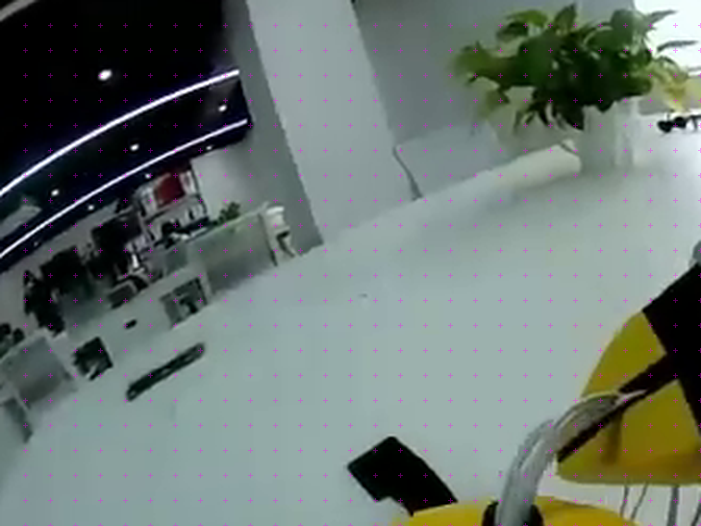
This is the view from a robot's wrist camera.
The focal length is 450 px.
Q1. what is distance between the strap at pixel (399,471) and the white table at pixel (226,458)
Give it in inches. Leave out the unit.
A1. 6.5

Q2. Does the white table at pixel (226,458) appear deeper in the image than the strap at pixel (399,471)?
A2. Yes.

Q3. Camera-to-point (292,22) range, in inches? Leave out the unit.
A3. 100.9

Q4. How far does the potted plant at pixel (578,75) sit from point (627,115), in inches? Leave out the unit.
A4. 4.7

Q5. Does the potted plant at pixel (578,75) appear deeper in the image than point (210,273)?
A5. No.

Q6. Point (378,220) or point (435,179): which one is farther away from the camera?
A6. point (435,179)

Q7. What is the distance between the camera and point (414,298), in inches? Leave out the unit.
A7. 18.7

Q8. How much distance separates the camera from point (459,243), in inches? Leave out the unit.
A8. 24.0

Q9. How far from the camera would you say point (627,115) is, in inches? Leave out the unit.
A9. 25.7

